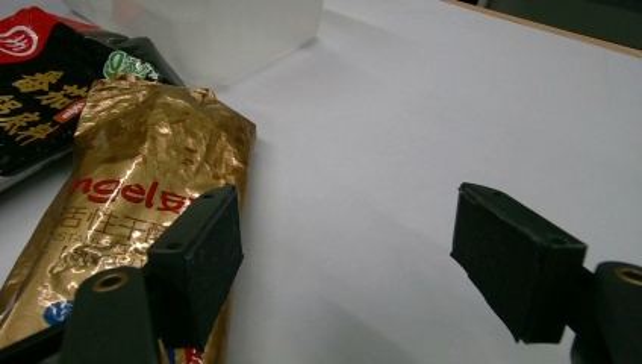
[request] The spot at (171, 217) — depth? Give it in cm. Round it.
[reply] around 13 cm
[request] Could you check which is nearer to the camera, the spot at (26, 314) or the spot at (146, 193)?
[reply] the spot at (26, 314)
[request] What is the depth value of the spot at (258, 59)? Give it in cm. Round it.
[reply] around 24 cm
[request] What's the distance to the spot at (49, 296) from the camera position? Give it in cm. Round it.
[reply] around 10 cm
